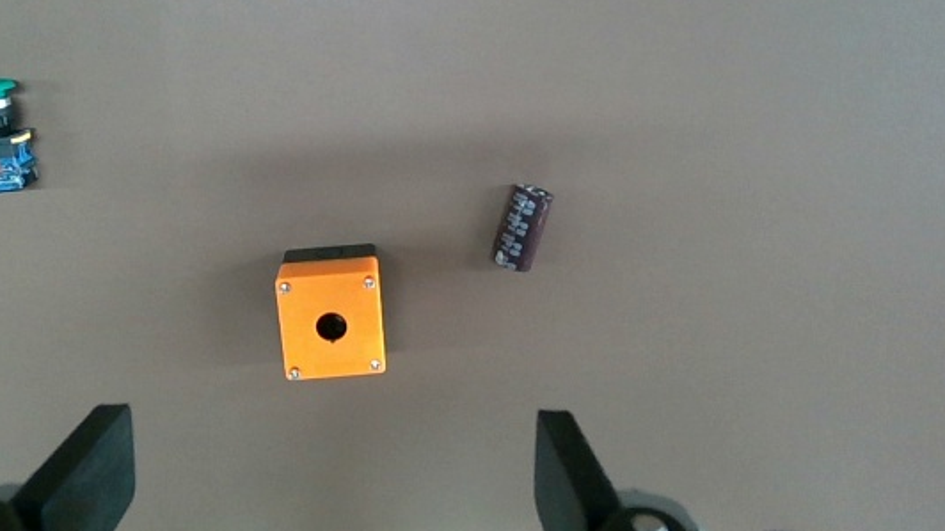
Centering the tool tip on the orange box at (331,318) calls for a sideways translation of 1 inch to the left.
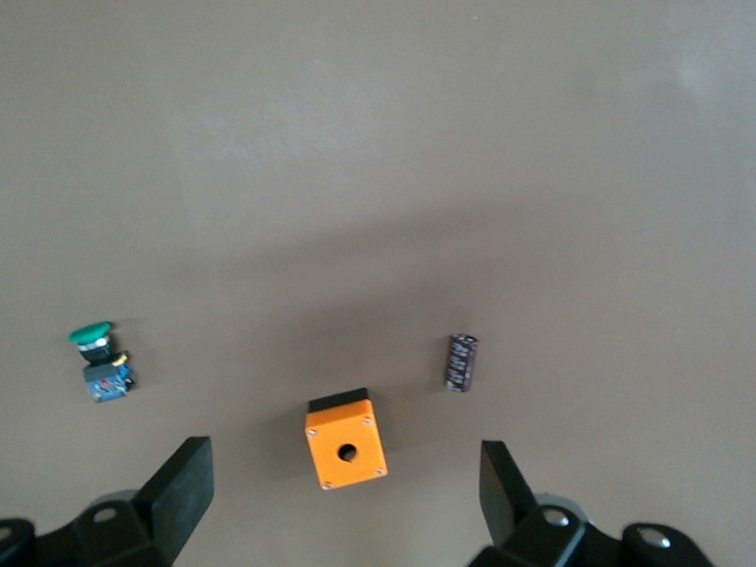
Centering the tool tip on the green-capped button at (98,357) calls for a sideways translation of 11 inches to the left.
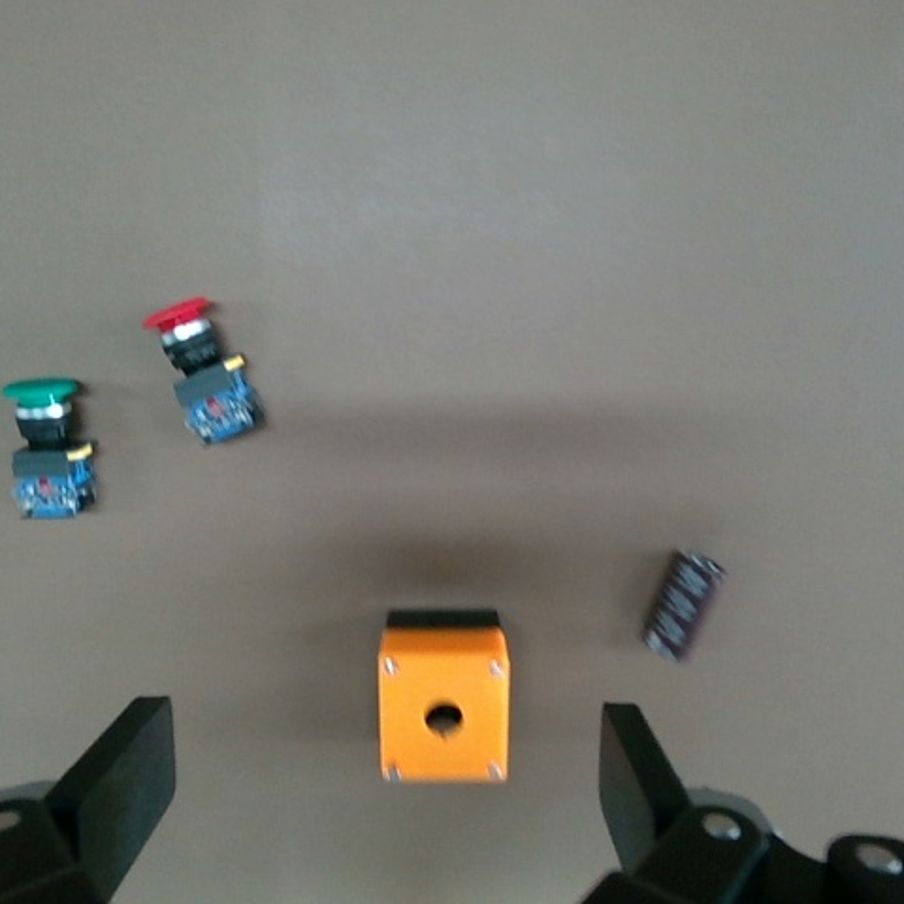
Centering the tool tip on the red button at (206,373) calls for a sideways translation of 5 inches to the left.
